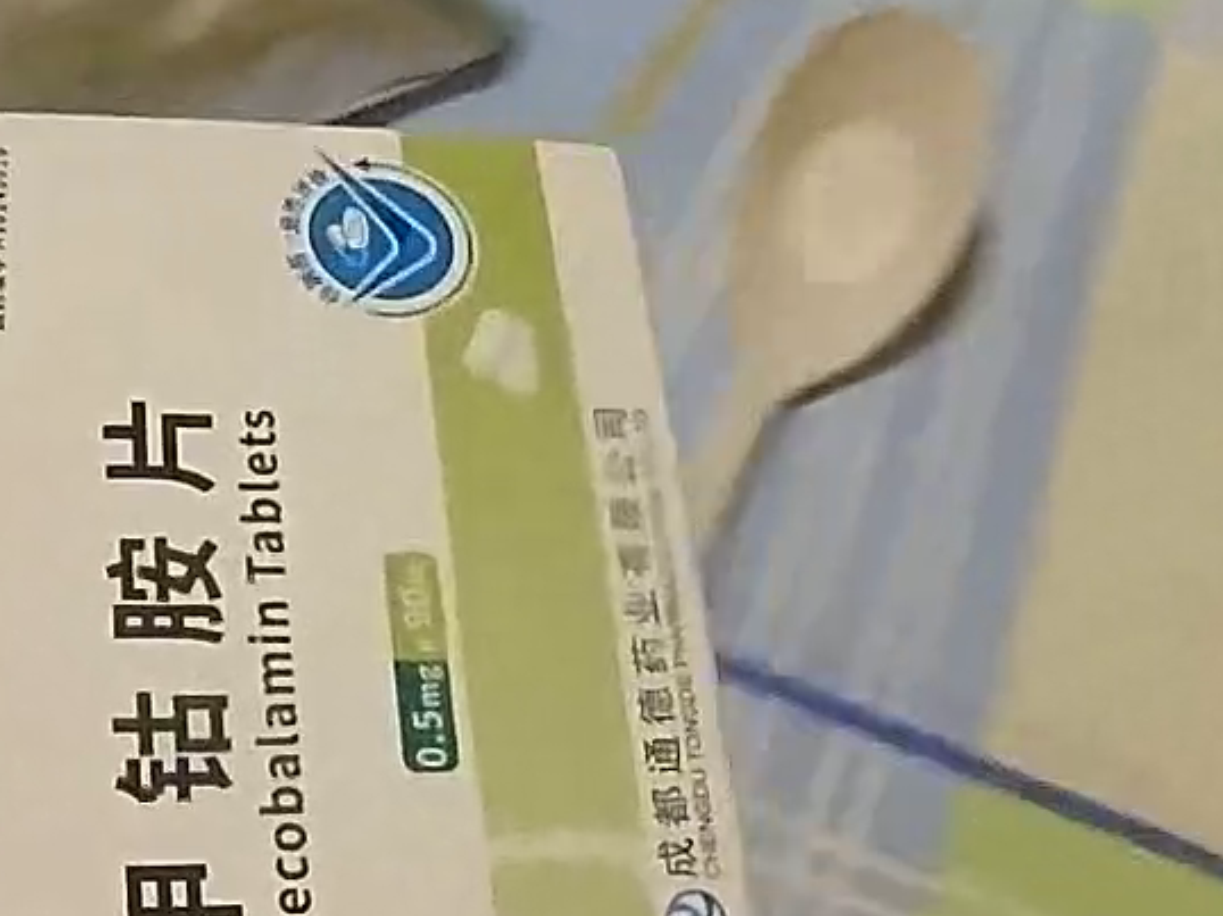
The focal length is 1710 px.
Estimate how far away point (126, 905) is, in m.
0.12
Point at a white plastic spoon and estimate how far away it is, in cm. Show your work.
Pixel: (867, 162)
Endpoints: (730, 259), (926, 308)
Size in the image = sqrt((926 - 730)^2 + (308 - 259)^2) = 202 px
Physical size: about 2.8 cm
Distance = focal length * physical size / size in the image = 1710 * 2.8 / 202 = 23.7 cm
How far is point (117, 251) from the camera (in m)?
0.14
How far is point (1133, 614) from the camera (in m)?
0.20
